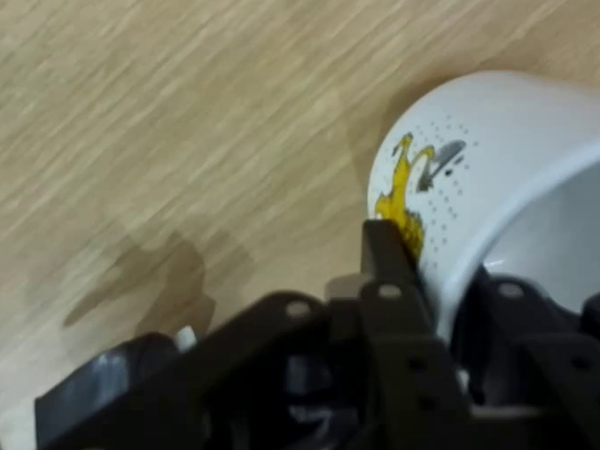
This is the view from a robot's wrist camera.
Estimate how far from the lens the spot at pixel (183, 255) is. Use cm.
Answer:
21.6 cm
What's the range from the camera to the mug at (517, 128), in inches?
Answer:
5.7 in
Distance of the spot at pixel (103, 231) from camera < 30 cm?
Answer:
yes
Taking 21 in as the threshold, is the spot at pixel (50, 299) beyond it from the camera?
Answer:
no
